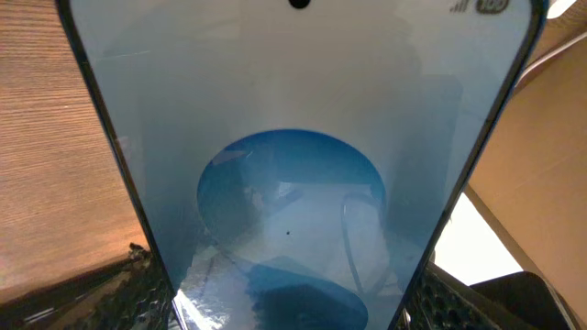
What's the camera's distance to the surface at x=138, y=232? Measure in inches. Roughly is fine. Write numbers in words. twelve inches
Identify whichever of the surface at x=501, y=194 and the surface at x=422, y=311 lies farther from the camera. the surface at x=501, y=194
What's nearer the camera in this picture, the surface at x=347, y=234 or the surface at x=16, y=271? the surface at x=347, y=234
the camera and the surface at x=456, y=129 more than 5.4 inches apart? nope
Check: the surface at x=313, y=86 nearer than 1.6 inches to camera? nope
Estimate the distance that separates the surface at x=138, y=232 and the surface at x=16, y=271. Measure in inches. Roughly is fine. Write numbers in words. four inches
